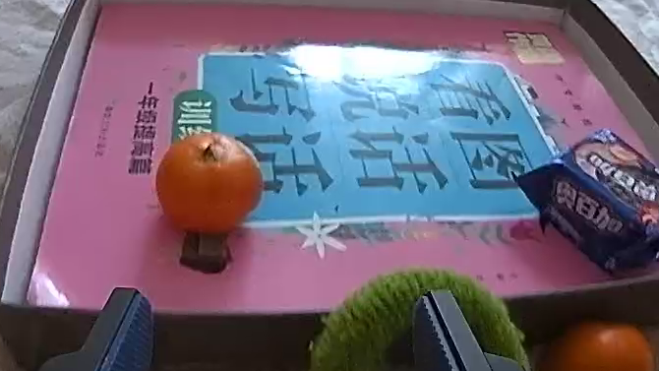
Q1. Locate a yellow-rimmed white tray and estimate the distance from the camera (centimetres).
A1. This image doesn't seem to have a yellow-rimmed white tray in it.

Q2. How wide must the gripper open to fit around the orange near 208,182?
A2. Around 3.8 cm.

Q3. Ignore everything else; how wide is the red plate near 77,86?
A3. I can't find the red plate in this picture.

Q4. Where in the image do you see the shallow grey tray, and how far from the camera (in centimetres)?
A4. 48,121, 23.6 cm

